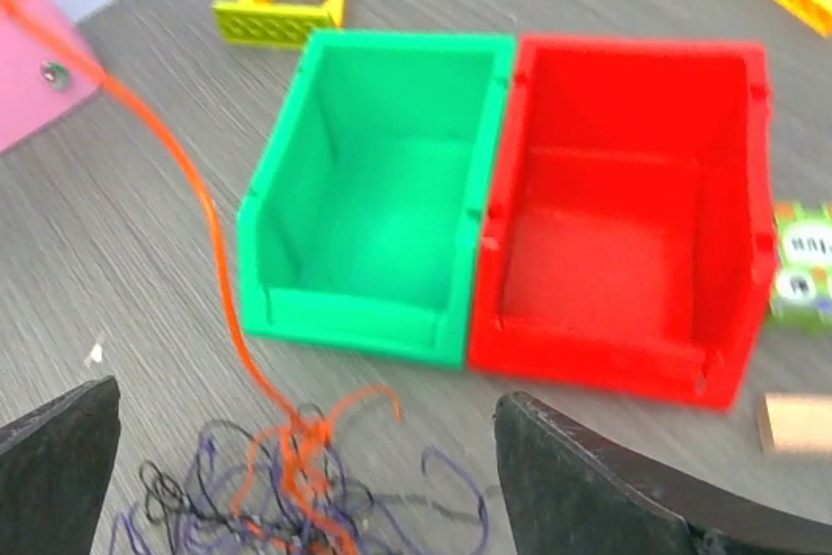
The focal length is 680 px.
Question: I need the approach-axis distance from the fingertips to the yellow block located at 260,21.
Answer: About 0.42 m along the axis.

Question: How far forward along the gripper's axis does the wood block located at 812,424 sit relative to the gripper's fingertips?
Answer: About 0.08 m, forward only.

Question: Does the wood block located at 812,424 appear on the left or right relative to the tool tip?
Answer: Right, judging by the image.

